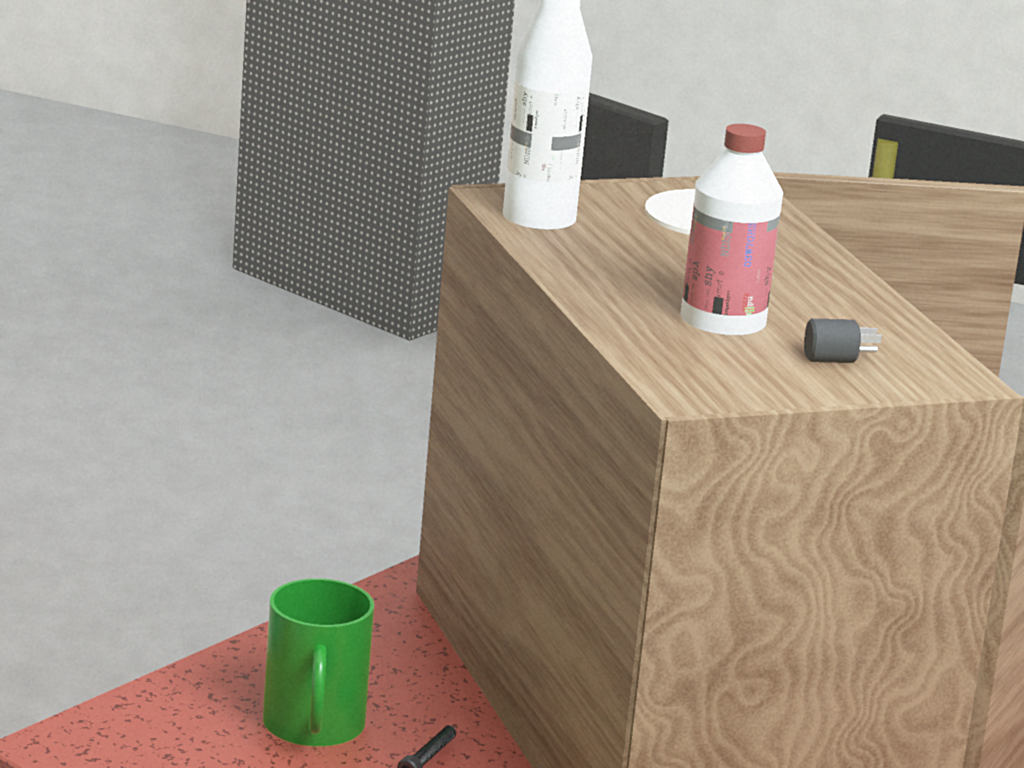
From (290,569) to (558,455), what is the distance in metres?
2.261

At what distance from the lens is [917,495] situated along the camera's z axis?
2.193 m

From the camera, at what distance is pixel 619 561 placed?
2.189 m

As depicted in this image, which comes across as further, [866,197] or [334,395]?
[334,395]

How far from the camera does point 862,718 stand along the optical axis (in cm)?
225.9

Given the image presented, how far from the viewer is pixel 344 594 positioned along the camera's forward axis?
2.425 metres

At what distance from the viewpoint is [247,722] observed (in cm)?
241.9

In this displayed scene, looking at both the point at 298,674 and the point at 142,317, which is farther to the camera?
the point at 142,317

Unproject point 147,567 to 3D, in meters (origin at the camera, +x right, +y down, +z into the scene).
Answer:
(-0.543, 0.273, 4.482)

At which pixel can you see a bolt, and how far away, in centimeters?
[428, 749], 237.7 centimeters

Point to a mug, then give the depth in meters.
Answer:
(318,662), 2.336 meters

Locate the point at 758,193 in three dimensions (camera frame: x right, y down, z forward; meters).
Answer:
(0.182, -0.140, 2.219)

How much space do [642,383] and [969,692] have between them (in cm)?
36.8

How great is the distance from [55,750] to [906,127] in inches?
77.41

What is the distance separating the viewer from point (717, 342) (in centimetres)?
224.0

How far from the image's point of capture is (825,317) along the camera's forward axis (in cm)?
230.5

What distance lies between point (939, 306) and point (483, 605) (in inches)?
19.92

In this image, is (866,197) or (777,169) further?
(777,169)

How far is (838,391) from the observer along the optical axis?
85.54 inches
